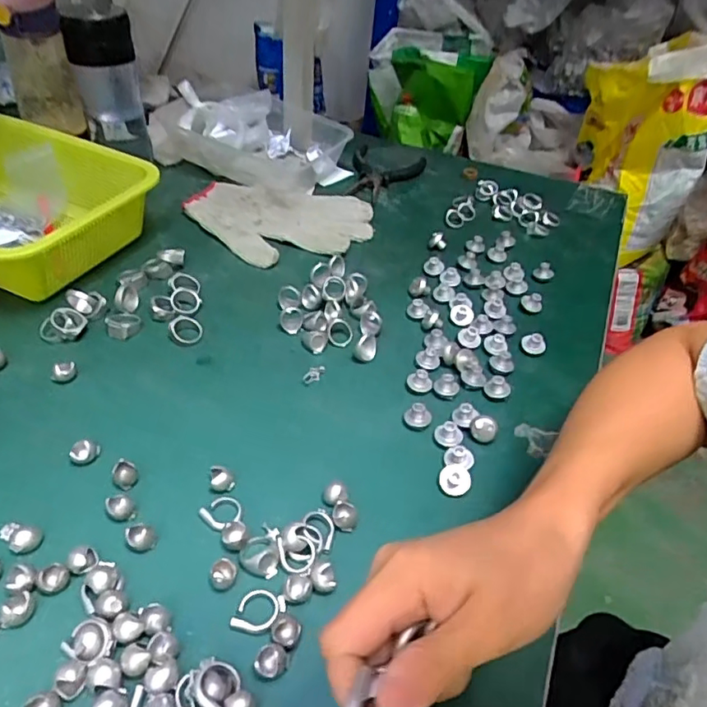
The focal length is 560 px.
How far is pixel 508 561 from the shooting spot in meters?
0.221

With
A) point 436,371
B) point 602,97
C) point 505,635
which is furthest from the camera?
point 602,97

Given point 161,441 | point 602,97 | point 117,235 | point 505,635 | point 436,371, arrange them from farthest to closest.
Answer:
point 602,97
point 117,235
point 436,371
point 161,441
point 505,635

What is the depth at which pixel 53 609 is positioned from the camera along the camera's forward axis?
0.311 metres

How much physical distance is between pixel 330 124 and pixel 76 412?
512 millimetres

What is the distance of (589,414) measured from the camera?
321 millimetres

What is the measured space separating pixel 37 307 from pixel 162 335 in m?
0.118

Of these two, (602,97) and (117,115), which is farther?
(602,97)

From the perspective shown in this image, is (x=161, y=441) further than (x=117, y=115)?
No

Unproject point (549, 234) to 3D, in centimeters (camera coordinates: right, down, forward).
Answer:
(22.8, -13.8, 64.9)

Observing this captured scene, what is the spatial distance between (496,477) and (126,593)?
0.250m

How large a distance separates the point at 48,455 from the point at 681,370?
425 mm

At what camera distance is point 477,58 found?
161.8 centimetres

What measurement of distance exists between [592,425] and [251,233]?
42.2 cm

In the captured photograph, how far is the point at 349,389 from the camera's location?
17.84 inches

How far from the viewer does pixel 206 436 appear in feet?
1.335

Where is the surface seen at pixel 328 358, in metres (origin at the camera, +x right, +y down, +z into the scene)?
(-0.021, 0.005, 0.476)

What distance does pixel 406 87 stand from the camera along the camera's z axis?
168.8 cm

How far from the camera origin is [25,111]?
0.743 meters

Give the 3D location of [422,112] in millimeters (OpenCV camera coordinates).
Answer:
(217, -762, 1759)

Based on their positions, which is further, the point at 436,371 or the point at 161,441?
the point at 436,371

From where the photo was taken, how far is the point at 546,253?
620 millimetres

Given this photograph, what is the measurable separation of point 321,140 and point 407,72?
3.427ft
